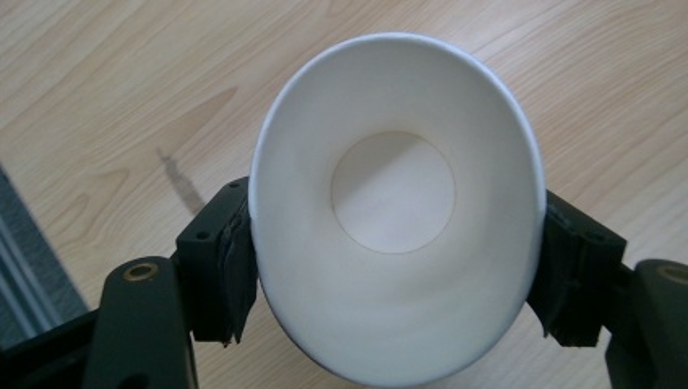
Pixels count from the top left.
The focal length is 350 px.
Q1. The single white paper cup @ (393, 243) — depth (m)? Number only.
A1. 0.134

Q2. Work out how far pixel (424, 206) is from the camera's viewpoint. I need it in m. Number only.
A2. 0.130

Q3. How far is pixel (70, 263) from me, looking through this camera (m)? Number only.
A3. 0.180

